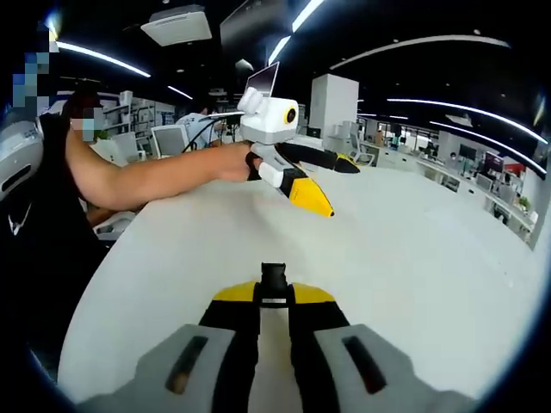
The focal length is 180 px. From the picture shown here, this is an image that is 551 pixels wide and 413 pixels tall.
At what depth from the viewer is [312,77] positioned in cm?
436.6

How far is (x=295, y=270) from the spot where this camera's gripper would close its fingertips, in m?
0.048

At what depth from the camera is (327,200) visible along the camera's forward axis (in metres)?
0.175

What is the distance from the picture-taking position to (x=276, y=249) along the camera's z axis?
20.5cm

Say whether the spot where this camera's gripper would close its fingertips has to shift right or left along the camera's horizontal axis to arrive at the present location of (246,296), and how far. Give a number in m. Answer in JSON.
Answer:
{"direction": "left", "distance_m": 0.027}

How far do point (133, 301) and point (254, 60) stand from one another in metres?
5.045

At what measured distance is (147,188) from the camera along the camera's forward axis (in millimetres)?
271

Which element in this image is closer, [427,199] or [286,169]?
[286,169]

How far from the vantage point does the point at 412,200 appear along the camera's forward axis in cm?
38.4

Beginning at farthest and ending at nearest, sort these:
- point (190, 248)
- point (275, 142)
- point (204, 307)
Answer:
point (275, 142) > point (190, 248) > point (204, 307)

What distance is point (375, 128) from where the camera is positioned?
192.28 inches

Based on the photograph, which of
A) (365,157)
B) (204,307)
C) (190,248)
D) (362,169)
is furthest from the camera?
(365,157)

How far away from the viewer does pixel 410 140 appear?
4.233 meters

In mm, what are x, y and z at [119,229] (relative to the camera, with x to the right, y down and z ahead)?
(-497, 77, 419)

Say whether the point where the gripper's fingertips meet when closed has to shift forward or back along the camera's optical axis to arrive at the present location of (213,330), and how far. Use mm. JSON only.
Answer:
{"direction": "back", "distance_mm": 72}

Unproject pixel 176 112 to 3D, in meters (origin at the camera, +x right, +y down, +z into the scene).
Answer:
(-3.806, -3.638, 5.663)

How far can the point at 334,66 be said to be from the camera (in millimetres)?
3310

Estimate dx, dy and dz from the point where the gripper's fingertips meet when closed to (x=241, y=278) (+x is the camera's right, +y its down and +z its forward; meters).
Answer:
(-0.042, 0.014, 0.032)

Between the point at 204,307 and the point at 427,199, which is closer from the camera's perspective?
the point at 204,307

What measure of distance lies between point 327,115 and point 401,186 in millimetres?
4430

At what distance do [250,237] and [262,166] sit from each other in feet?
0.291

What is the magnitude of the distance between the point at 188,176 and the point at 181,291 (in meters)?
0.204

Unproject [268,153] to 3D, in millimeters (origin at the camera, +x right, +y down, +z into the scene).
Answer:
(-8, -66, 223)

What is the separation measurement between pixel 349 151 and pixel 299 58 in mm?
2589

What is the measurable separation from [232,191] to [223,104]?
688.3cm

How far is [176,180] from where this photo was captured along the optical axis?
282mm

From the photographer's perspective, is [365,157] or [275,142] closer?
[275,142]
